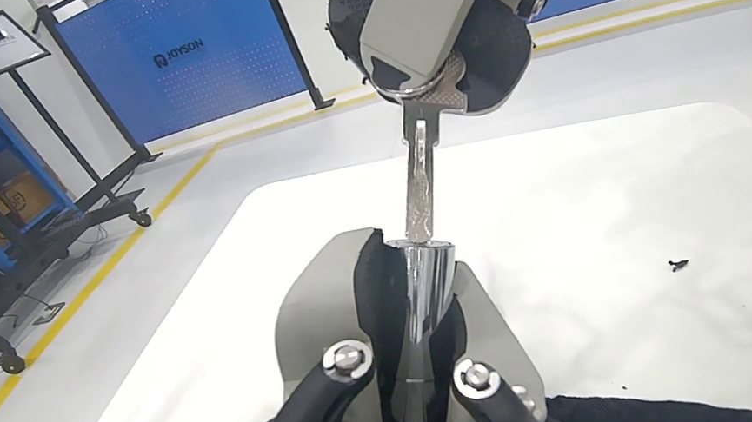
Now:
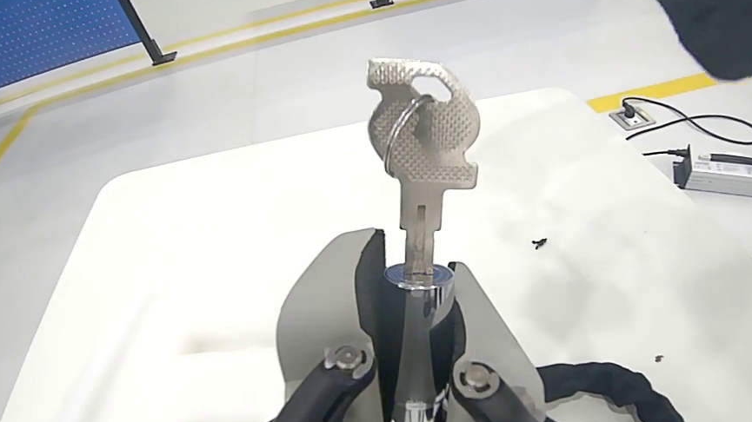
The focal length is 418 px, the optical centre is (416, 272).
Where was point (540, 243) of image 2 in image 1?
[679, 265]
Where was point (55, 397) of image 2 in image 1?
[173, 363]
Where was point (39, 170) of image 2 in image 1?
[216, 193]
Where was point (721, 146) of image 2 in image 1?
out of view
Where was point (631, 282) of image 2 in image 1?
out of view
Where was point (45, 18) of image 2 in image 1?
[234, 70]
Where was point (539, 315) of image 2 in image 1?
[671, 345]
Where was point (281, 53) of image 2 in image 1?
hidden
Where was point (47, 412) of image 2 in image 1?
[163, 376]
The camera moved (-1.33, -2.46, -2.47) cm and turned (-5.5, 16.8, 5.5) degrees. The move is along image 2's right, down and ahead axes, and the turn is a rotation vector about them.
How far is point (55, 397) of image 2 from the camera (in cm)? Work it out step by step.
In image 1: (173, 363)
Lens distortion: too large to triangulate
Depth: about 29.7 cm
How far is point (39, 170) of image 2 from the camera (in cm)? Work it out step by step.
In image 1: (216, 193)
Lens distortion: too large to triangulate
Depth: about 183.6 cm
